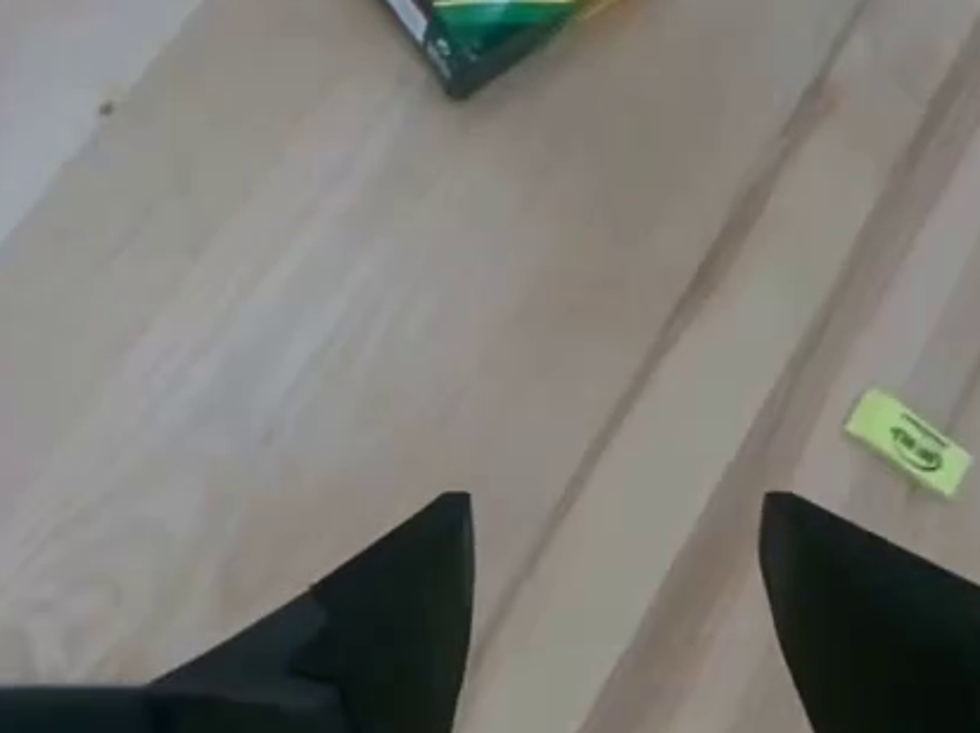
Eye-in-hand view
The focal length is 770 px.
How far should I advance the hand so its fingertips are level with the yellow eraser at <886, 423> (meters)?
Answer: 0.172m.
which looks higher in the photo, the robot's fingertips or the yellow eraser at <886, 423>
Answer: The yellow eraser at <886, 423>.
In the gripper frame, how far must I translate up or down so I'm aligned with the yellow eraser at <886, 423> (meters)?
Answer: 0.053m down.
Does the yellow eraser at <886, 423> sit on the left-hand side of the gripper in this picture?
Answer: No.
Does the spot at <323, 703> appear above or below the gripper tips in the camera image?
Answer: Below.
